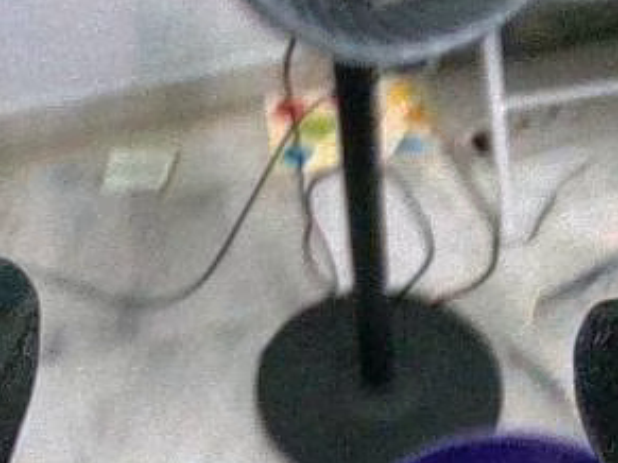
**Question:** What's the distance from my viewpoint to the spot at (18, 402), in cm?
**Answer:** It's 9.3 centimeters away.

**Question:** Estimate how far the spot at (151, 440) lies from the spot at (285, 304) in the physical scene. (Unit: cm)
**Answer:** Best guess: 24.8 centimeters.

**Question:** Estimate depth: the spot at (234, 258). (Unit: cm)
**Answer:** Roughly 117.3 centimeters.

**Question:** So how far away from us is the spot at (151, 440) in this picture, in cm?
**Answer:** Its depth is about 98.6 centimeters.

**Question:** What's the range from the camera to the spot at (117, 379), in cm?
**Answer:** Estimated at 104.4 centimeters.

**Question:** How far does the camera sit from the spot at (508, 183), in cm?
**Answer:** Estimated at 113.0 centimeters.

